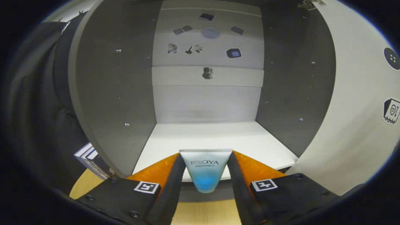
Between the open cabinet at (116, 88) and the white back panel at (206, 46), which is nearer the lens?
the open cabinet
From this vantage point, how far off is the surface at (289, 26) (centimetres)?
24.9 centimetres
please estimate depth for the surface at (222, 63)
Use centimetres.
43.4 centimetres
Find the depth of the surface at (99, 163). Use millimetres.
339 millimetres
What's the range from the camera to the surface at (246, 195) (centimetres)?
6.9 centimetres
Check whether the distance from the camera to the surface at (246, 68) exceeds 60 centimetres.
no
